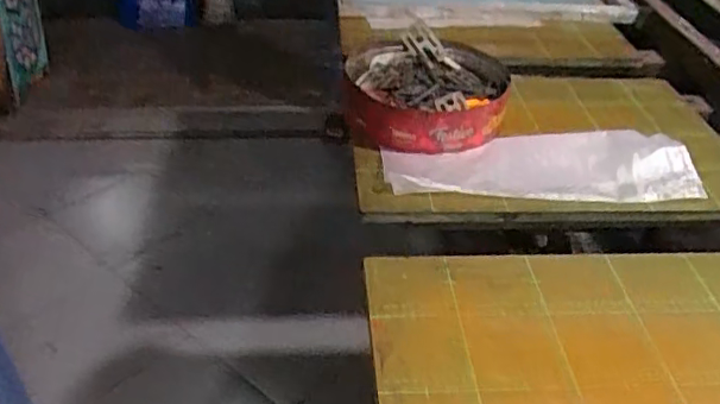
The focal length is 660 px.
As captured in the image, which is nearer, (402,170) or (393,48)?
(402,170)

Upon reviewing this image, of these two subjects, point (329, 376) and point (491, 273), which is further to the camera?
point (329, 376)

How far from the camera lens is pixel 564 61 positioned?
1.359 metres

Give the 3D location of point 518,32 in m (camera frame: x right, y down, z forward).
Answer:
(0.327, -0.349, 1.366)

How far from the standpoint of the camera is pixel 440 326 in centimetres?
72.6

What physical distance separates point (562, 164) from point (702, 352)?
0.371m

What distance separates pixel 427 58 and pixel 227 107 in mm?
1821

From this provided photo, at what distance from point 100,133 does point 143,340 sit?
95.7 centimetres

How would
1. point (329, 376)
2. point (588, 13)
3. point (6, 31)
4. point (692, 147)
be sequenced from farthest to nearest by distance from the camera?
point (6, 31), point (329, 376), point (588, 13), point (692, 147)

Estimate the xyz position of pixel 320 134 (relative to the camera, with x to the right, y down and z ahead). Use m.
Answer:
(-0.159, -0.269, 2.657)

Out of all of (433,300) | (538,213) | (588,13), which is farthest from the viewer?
(588,13)

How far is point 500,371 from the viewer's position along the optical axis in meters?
0.673

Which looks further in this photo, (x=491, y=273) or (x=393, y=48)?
(x=393, y=48)

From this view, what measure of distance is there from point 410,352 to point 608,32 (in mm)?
1056

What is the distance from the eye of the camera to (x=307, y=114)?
2.700 meters

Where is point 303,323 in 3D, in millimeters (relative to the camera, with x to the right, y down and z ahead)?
(-163, 352, 1919)

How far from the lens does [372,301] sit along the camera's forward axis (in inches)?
29.54

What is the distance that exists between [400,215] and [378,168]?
0.124m

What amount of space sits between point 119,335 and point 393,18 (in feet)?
3.970

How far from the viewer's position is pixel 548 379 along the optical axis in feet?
2.188

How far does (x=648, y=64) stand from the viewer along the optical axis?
1.390m

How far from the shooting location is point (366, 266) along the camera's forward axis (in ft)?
2.610

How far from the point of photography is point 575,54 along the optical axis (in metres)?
1.357
